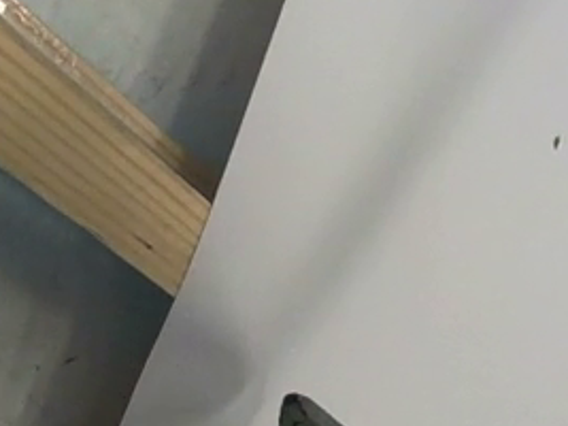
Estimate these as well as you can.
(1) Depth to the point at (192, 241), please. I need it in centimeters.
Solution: It's 14.2 centimeters away.
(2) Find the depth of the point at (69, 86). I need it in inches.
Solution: 4.8 inches, roughly.
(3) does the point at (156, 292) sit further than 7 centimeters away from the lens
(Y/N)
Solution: Y
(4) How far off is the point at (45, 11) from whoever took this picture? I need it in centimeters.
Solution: 13.4 centimeters from the camera.
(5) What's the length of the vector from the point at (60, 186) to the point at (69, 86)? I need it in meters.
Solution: 0.014 meters or so.
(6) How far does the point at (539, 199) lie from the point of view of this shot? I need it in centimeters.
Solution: 21.4 centimeters.
